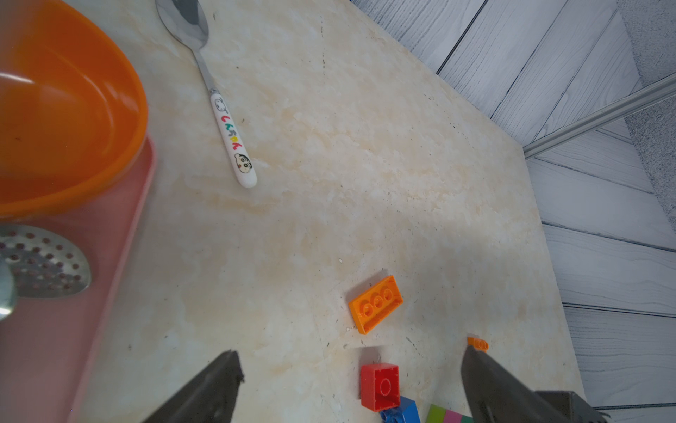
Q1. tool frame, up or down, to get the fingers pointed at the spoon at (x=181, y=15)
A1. up

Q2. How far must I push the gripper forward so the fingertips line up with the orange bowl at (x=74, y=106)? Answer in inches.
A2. 3.9 inches

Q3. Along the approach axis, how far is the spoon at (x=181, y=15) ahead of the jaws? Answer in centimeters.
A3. 19.5 centimeters

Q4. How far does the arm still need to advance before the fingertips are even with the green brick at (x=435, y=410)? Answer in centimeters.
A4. 8.6 centimeters

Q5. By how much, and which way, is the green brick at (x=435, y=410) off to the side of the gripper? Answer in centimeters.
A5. right 10.0 centimeters

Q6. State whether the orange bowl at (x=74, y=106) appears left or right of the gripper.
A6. left

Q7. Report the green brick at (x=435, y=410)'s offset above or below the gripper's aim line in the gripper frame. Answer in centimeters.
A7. down 20.5 centimeters

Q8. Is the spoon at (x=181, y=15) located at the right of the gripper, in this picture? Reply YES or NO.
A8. NO

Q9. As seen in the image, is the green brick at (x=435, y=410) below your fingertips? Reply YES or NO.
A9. YES

